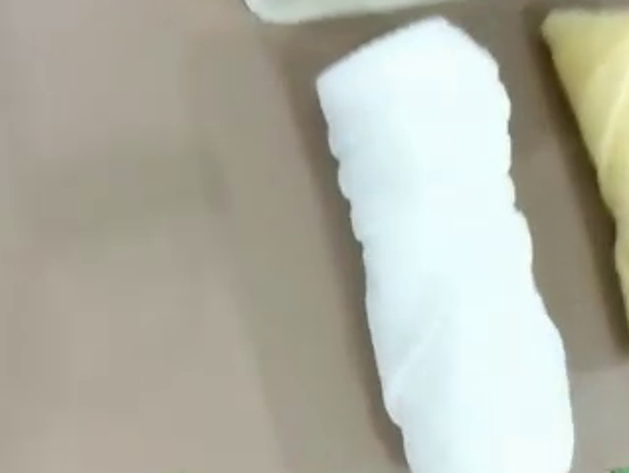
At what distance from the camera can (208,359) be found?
32.0cm

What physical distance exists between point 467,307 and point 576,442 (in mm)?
169

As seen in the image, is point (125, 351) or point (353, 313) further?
point (353, 313)

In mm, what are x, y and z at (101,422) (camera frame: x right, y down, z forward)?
(-95, 80, 300)

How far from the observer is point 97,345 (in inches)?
11.89

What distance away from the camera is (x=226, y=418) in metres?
0.32

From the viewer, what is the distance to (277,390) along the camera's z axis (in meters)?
0.33

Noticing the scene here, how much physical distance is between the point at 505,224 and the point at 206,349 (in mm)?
143

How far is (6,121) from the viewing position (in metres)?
0.29

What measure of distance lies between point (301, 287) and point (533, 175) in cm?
15.4

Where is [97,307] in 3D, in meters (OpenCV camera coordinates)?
(-0.095, 0.030, 0.303)

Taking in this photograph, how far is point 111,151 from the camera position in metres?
0.31

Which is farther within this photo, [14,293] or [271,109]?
[271,109]

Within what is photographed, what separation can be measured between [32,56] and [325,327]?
7.34 inches

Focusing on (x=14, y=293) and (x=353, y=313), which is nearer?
(x=14, y=293)

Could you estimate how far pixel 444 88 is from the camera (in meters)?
0.29

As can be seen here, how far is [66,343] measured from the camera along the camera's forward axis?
29.7 cm

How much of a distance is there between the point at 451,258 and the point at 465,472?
9.2 cm

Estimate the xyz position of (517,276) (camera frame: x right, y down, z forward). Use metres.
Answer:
(0.085, 0.016, 0.294)

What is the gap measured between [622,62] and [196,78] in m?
0.22

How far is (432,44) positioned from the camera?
0.963 feet
